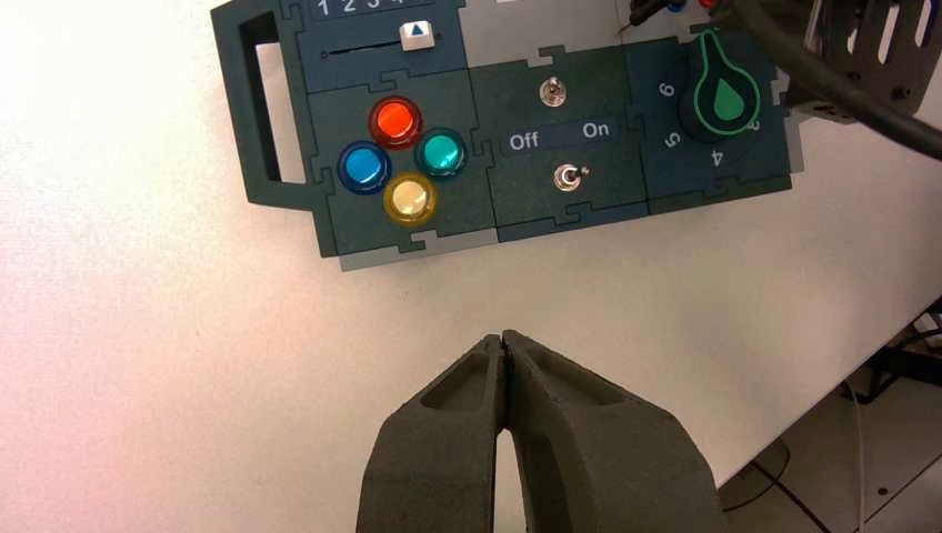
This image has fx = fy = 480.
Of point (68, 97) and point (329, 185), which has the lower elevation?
point (68, 97)
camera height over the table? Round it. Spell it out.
thirty-nine centimetres
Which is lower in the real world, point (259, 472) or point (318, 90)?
point (259, 472)
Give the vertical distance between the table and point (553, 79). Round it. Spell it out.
nine centimetres
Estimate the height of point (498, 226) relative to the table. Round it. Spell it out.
nine centimetres
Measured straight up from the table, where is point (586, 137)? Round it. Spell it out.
nine centimetres
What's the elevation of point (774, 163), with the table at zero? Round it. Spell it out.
nine centimetres
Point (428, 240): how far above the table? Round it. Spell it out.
nine centimetres
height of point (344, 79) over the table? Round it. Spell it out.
nine centimetres
